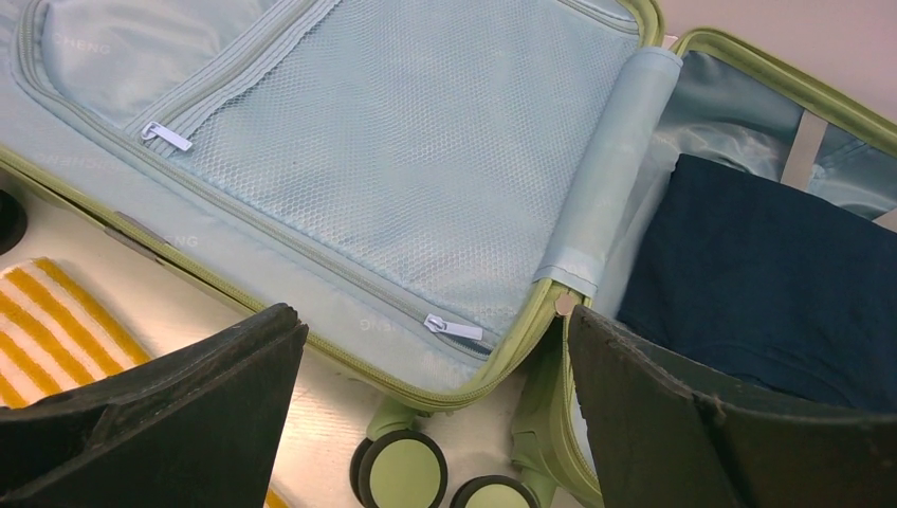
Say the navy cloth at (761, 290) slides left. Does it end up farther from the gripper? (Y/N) N
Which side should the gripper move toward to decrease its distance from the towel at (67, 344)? left
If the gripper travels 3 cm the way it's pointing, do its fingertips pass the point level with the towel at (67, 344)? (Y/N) N
